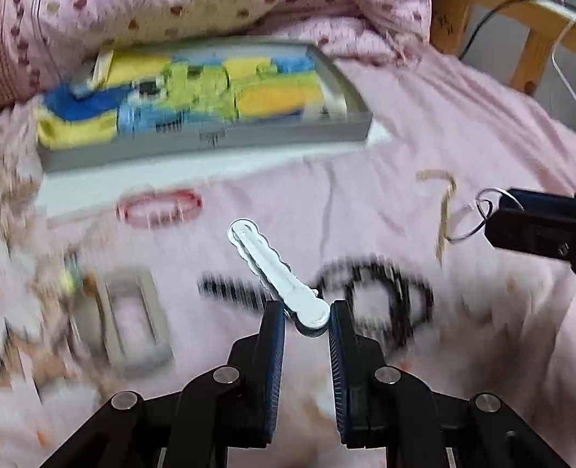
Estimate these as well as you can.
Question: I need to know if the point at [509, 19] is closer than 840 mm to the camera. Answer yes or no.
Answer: yes

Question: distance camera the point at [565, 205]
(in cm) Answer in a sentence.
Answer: The depth of the point at [565, 205] is 12.2 cm.

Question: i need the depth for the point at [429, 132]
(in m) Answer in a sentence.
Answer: Measured from the camera, the point at [429, 132] is 0.355 m away.

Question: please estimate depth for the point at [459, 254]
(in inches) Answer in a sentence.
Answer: The range from the camera to the point at [459, 254] is 9.5 in.

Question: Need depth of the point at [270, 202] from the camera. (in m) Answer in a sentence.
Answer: Along the camera's viewing axis, the point at [270, 202] is 0.266 m out.

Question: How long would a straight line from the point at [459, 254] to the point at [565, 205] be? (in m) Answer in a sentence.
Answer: The estimated distance from the point at [565, 205] to the point at [459, 254] is 0.124 m.

